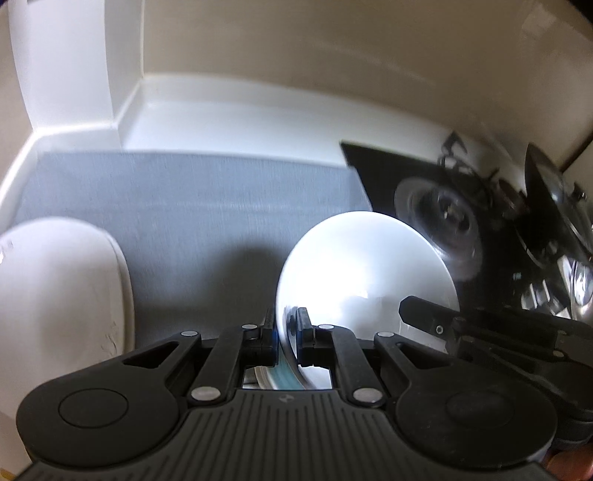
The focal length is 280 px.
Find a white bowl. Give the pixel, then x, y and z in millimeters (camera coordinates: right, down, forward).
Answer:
[62,288], at (-236, 44, 210)

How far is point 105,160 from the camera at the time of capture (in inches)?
12.66

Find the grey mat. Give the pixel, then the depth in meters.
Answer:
[185, 199], 0.330 meters

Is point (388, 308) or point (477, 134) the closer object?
point (388, 308)

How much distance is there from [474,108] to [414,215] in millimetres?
401

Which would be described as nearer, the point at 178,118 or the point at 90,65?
the point at 90,65

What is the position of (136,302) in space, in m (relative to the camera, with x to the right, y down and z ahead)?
(-0.160, 0.058, 0.250)

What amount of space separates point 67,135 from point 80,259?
217mm

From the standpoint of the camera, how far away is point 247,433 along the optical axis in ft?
0.154

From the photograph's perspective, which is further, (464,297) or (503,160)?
(503,160)

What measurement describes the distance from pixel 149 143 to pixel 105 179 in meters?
0.098

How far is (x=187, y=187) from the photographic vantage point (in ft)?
1.117

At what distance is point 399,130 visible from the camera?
54.7cm

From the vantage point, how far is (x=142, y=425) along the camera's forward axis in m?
0.044

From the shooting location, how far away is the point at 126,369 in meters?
0.063

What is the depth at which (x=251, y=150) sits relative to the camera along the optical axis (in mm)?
409

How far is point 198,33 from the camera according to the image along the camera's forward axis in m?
0.328

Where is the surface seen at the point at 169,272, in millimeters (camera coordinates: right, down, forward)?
(-131, 28, 277)

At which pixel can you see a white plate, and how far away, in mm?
(367, 274), 188 mm

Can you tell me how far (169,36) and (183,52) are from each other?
0.041m
